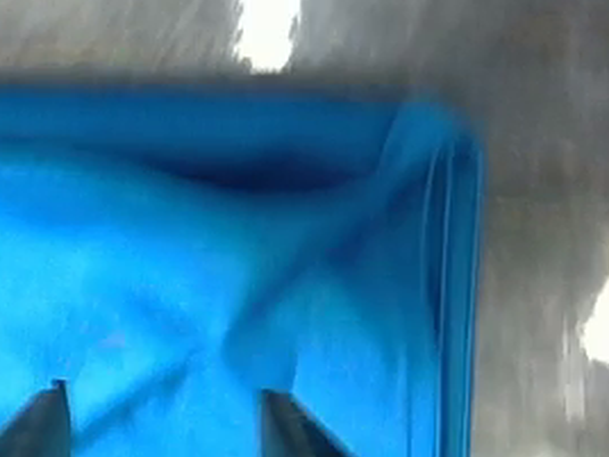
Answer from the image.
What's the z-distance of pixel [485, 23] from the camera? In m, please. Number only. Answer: 0.140
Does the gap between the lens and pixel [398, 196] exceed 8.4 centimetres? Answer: yes
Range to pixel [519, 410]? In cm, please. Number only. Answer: 17.2
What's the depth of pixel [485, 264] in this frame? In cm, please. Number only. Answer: 15.9
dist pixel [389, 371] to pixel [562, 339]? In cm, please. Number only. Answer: 3.0
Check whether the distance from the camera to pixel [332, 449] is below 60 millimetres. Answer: no
